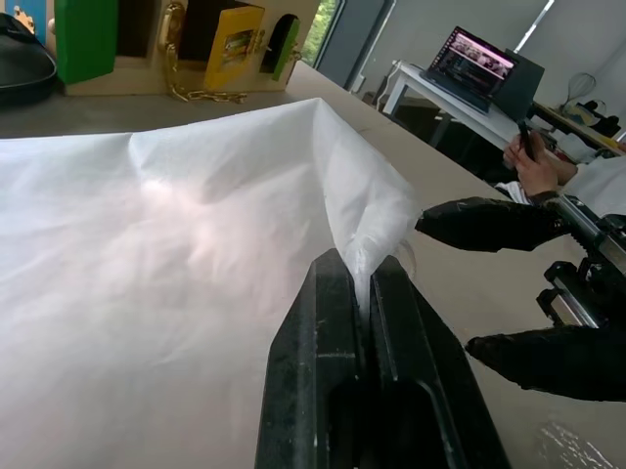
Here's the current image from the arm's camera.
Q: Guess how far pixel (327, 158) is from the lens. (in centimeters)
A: 10.5 cm.
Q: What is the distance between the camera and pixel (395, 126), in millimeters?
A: 710 mm.
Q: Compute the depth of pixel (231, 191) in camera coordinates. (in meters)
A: 0.123 m.
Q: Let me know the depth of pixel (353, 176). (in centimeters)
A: 9.2 cm.
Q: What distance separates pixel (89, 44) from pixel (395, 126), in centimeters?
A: 53.5 cm.
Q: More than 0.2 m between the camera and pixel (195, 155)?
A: No.
